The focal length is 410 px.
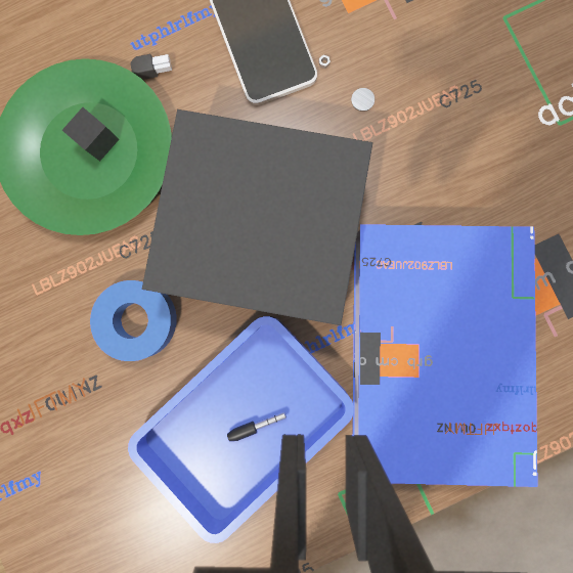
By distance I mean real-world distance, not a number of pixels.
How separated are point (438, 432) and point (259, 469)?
0.525 feet

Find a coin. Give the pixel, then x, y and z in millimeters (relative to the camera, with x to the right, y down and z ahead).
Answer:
(362,99), at (72, -177, 387)

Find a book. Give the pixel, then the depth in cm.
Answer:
(446, 353), 34.3 cm

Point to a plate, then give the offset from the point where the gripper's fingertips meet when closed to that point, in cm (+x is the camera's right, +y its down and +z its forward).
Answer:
(65, 170), offset (-22.1, -17.0, 25.2)

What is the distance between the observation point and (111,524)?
0.37 metres

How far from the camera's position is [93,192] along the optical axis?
0.39 meters

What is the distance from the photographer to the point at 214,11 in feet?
1.28

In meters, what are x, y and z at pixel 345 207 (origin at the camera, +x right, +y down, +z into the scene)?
(0.045, -0.061, 0.314)

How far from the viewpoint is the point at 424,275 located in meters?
0.35

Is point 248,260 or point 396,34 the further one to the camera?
point 396,34

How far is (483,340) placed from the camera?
13.49 inches

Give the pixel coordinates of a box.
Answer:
(258,217)

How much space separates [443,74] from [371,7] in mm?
94

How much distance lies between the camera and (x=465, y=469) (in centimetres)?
33.8

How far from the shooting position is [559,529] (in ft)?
1.86

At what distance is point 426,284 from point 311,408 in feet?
0.49

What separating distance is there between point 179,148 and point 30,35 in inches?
9.04

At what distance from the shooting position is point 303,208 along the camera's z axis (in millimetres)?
315

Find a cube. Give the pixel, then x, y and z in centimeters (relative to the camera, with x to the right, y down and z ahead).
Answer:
(90, 134), at (-17.2, -13.3, 35.9)

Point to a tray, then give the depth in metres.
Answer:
[228,402], 0.374 metres

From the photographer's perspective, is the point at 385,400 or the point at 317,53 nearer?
the point at 385,400

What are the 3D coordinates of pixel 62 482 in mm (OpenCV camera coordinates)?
(-206, 180, 376)
